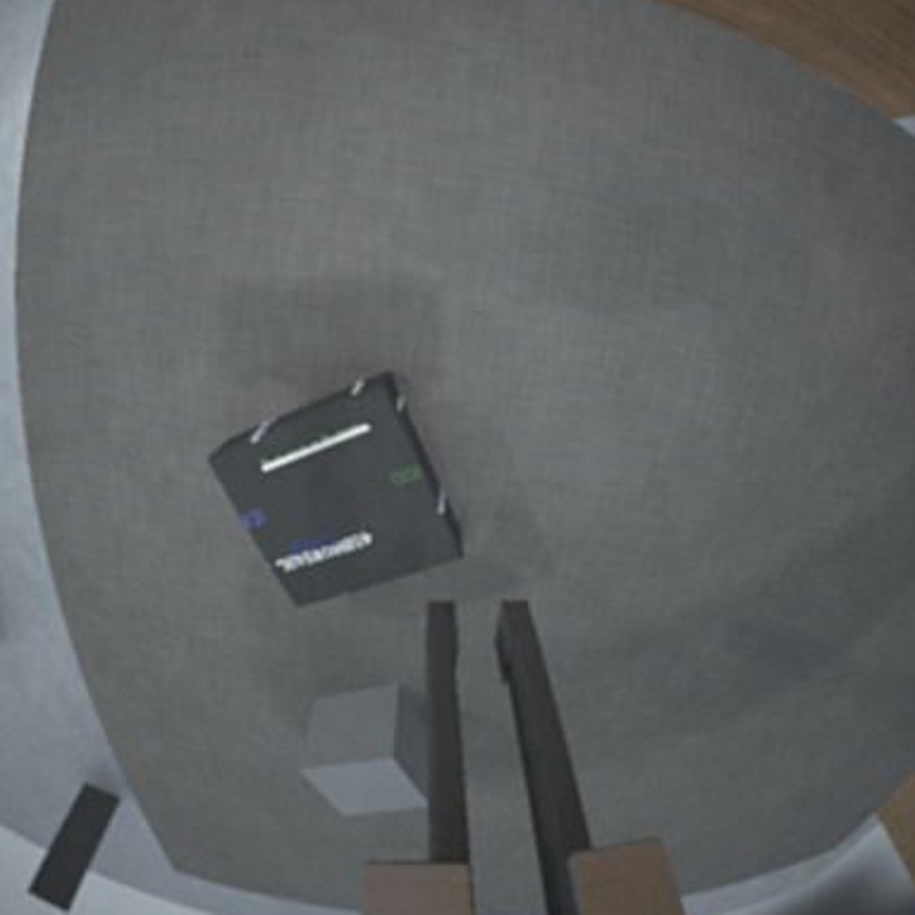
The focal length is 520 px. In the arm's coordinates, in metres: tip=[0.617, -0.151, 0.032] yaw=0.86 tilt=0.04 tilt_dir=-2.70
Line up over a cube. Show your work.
Cube: pixel (366, 751)
Spot straight below the gripper: (463, 497)
Offset right in the picture ≈ -0.035 m
Offset up in the picture ≈ -0.114 m
Picture right, in the arm's axes = (cos(yaw), sin(yaw)) = (cos(0.86), sin(0.86)) = (0.652, 0.758)
Picture up, in the arm's axes = (-sin(yaw), cos(yaw)) = (-0.758, 0.652)
Move = offset right × picture right + offset up × picture up = -0.035 × (0.652, 0.758) + (-0.114) × (-0.758, 0.652) = (0.064, -0.101) m
New position = tip + move = (0.617, -0.151) + (0.064, -0.101) = (0.681, -0.252) m
Distance to move = √(0.064² + (-0.101)²) = 0.120 m
Lined up before the move (within 0.02 m)? 0.120 ≥ 0.02, so no
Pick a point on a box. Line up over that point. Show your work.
Box: pixel (340, 493)
Spot straight below the gripper: (463, 497)
Offset right in the picture ≈ -0.045 m
Offset up in the picture ≈ 0.011 m
Picture right, in the arm's axes = (cos(yaw), sin(yaw)) = (cos(0.86), sin(0.86)) = (0.652, 0.758)
Picture up, in the arm's axes = (-sin(yaw), cos(yaw)) = (-0.758, 0.652)
Move = offset right × picture right + offset up × picture up = -0.045 × (0.652, 0.758) + 0.011 × (-0.758, 0.652) = (-0.038, -0.027) m
New position = tip + move = (0.617, -0.151) + (-0.038, -0.027) = (0.579, -0.178) m
Distance to move = √((-0.038)² + (-0.027)²) = 0.047 m
Lined up before the move (within 0.02 m)? 0.047 ≥ 0.02, so no
